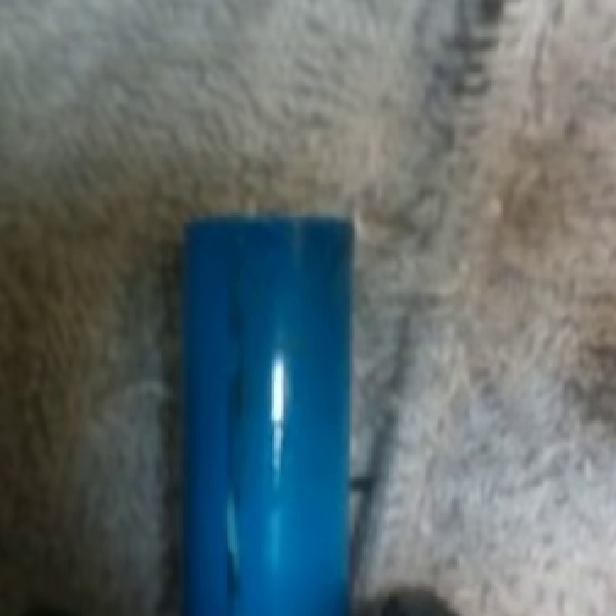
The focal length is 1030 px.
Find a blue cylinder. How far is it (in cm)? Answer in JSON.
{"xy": [268, 281], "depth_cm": 9.7}
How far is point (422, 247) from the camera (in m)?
0.11
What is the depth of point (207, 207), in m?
0.11
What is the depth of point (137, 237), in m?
0.11
